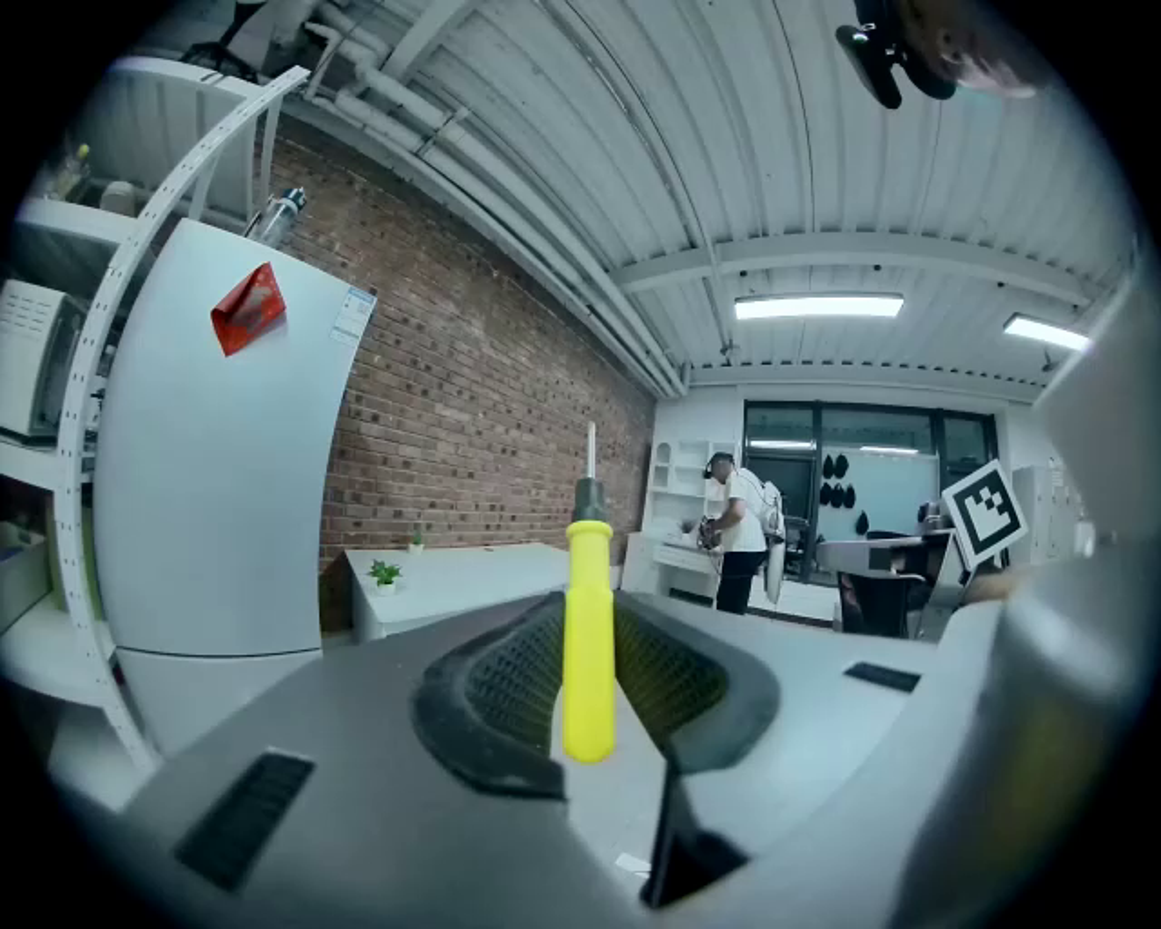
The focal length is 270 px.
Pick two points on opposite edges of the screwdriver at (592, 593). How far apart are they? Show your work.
Physical size: about 1.8 cm
Edges: (566, 593), (612, 593)
Size in the image = 612 - 566 = 46 px
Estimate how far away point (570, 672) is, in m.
0.088
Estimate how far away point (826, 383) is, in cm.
246.4
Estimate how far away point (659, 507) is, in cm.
309.2
